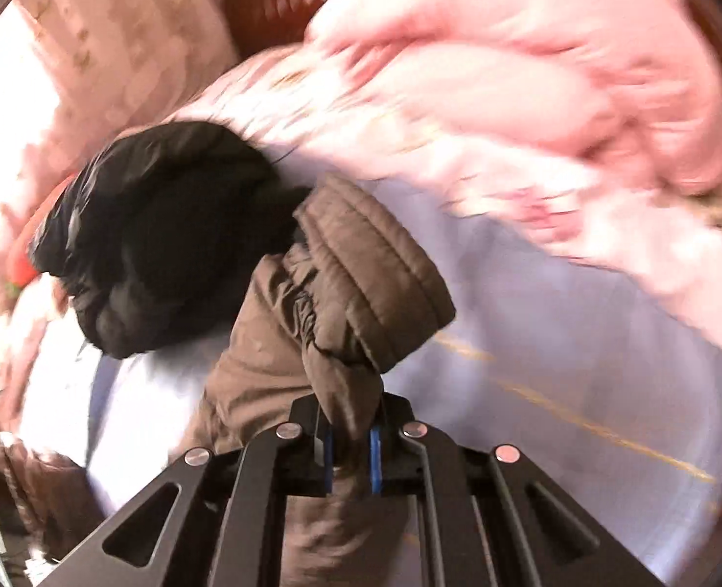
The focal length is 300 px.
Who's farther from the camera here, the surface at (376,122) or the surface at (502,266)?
The surface at (376,122).
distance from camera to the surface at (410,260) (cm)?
9.6 cm.
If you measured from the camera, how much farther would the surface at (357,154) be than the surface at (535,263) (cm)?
13.1 cm.
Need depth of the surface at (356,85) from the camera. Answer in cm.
50.3 cm.
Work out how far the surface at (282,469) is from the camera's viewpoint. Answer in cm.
6.7 cm.
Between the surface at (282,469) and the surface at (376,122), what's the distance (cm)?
47.7 cm.
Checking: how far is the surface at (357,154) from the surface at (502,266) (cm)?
25.2 cm.
